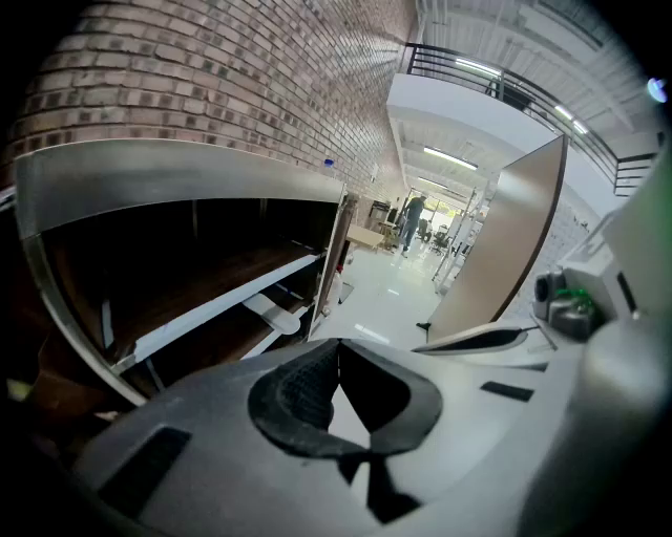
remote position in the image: can't see any remote
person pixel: 412,218
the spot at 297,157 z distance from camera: 935 mm
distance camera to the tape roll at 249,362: no tape roll in view
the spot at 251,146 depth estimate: 622 mm
